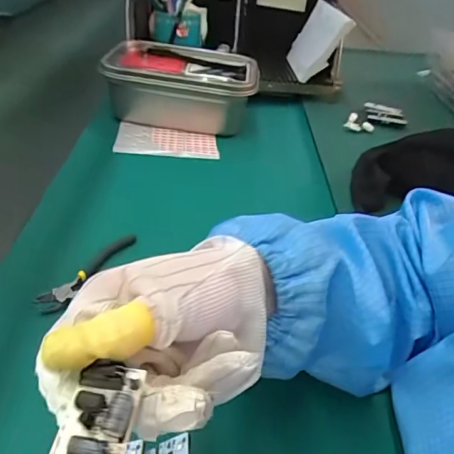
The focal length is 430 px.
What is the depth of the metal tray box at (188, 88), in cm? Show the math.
Endpoints: (98, 66), (258, 89)
Physical size ≈ 26.6 cm
Size in the image = sqrt((258 - 98)^2 + (89 - 66)^2) = 162 px
Depth = focal length * physical size / size in the image = 430 * 26.6 / 162 = 70.6 cm
